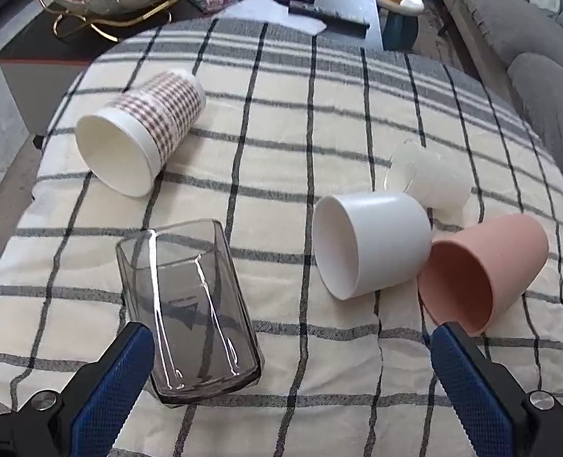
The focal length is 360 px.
Say the depth of the white cup seen at column 371, row 242. Answer in m. Leave out the unit. -> 0.207
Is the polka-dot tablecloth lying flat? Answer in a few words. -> The tablecloth is checked, not polka-dot.
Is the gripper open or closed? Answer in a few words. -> It is open.
Distance of the cloth seen at column 297, row 414 from the lens in m? Leave out the unit. -> 0.211
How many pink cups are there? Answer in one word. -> One
